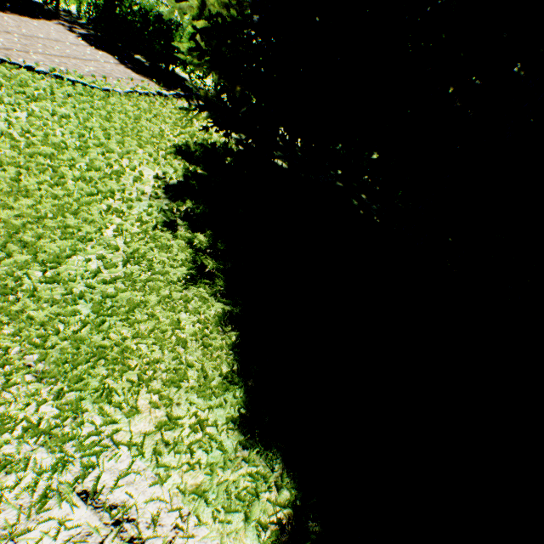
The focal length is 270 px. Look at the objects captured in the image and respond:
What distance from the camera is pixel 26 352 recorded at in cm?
226

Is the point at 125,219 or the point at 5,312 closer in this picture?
the point at 5,312

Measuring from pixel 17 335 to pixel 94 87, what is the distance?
6.87m

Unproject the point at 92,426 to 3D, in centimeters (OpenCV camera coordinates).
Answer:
(-138, 118, 208)

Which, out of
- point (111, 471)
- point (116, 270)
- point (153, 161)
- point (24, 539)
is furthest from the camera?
point (153, 161)

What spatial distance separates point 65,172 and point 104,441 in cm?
384

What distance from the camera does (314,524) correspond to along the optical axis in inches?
83.1

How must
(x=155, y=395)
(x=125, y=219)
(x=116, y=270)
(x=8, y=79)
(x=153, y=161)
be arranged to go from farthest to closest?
(x=8, y=79) > (x=153, y=161) > (x=125, y=219) > (x=116, y=270) > (x=155, y=395)

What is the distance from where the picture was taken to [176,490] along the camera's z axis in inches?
78.6

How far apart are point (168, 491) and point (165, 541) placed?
28 centimetres

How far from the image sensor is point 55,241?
3143 millimetres

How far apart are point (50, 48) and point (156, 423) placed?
35.5 ft

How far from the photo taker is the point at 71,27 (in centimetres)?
1004

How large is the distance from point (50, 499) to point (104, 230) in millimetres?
2750

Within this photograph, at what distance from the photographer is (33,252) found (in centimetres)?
291

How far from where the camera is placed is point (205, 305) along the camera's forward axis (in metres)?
3.17

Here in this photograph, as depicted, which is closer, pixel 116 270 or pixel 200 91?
pixel 116 270

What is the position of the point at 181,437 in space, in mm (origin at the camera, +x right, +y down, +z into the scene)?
(-743, 1357, 2232)

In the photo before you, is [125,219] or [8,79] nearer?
[125,219]

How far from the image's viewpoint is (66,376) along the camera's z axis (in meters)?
2.24

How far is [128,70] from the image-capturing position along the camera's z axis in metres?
8.67

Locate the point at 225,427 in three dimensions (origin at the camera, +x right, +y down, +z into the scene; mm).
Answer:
(-409, 1371, 2404)

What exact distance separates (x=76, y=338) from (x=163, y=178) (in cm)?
333
